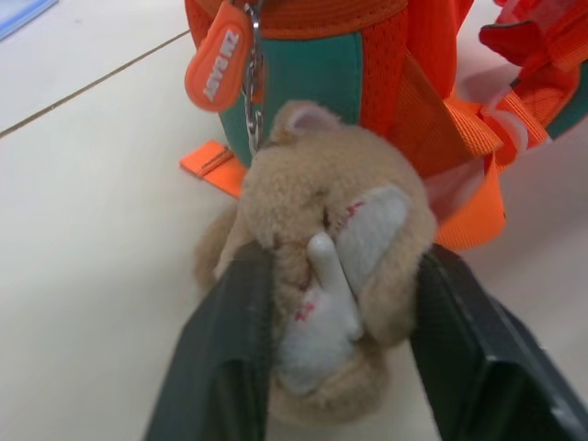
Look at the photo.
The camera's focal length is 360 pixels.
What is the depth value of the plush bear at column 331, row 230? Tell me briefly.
The depth is 85 mm.
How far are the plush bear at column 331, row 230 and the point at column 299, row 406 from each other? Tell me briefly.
Roughly 40 mm.
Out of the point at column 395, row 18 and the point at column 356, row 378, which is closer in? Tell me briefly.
The point at column 356, row 378, it seems.
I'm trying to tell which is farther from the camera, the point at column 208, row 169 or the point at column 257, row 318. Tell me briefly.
The point at column 208, row 169 is further away.
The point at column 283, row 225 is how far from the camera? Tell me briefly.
The point at column 283, row 225 sits about 86 mm away.
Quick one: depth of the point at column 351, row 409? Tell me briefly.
Close to 82 mm.
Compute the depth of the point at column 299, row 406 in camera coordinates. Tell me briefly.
It's roughly 81 mm from the lens.
